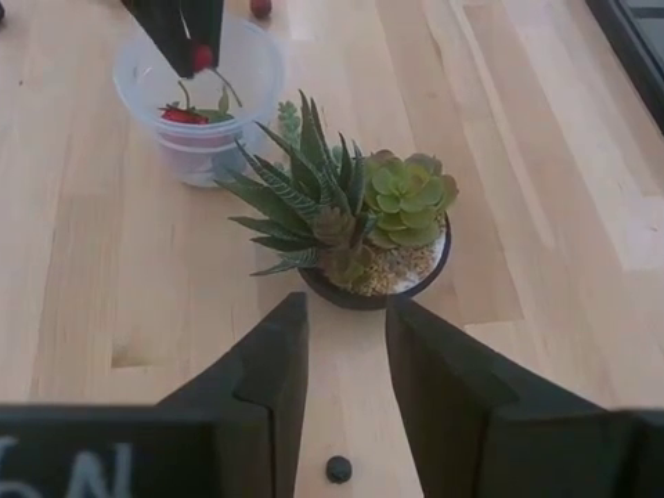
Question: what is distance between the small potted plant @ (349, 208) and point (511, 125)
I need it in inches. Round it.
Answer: roughly 10in

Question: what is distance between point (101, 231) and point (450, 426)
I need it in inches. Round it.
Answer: roughly 12in

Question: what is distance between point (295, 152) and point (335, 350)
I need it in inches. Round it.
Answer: roughly 5in

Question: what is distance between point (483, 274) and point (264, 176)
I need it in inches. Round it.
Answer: roughly 8in

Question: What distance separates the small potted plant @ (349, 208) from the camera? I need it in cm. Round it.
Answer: It's 24cm away.

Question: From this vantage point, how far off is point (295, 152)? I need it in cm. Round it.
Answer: Depth: 22cm.

